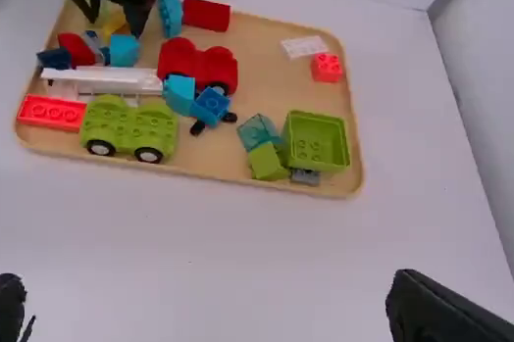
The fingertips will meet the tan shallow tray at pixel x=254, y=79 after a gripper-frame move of 5.9 centimeters to the right, 5.8 centimeters down and 41.1 centimeters forward.
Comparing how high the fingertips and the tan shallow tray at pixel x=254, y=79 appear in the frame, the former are lower.
